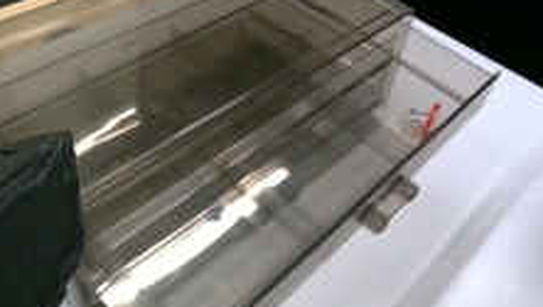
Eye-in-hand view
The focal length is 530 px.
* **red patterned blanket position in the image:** not in frame
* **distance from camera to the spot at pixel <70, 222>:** 3.5 inches
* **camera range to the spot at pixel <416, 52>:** 12.7 inches
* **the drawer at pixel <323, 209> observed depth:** 12.9 inches
